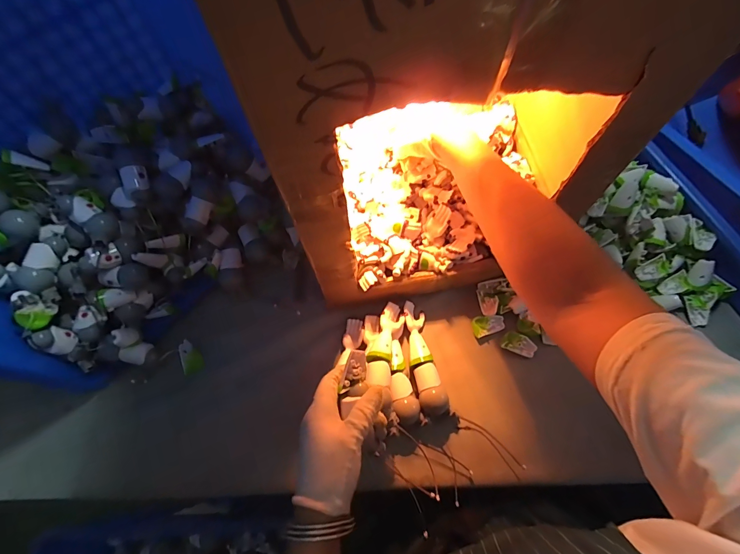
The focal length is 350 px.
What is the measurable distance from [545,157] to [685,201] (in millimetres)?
219

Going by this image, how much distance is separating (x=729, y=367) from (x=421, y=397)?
290mm

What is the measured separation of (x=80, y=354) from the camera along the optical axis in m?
0.446

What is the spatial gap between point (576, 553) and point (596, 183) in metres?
0.323

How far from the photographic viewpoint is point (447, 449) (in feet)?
1.413

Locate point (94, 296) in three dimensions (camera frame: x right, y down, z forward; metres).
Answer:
(-0.359, 0.025, 0.454)

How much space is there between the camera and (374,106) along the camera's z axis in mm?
214

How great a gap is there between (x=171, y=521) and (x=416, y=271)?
1.989 feet

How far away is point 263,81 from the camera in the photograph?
0.190 metres

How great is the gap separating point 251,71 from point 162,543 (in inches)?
29.63

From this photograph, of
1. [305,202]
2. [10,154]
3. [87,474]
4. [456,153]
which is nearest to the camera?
[305,202]

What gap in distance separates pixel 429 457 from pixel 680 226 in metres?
0.463

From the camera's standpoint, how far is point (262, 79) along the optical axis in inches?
7.43

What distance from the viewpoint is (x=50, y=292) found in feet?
1.409

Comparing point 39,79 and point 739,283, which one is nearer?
point 39,79

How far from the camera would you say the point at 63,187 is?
1.495ft

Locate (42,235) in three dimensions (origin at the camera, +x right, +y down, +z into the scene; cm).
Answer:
(-40.6, -5.2, 43.1)

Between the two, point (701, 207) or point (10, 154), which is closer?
point (10, 154)

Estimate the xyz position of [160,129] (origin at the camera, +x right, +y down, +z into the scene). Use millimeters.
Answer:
(-292, -206, 485)

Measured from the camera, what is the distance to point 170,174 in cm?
47.0

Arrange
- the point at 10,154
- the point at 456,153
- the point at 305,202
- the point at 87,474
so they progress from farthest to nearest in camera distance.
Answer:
the point at 87,474
the point at 10,154
the point at 456,153
the point at 305,202

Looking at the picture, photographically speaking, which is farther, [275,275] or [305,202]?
[275,275]

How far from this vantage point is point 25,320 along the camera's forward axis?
39.9cm
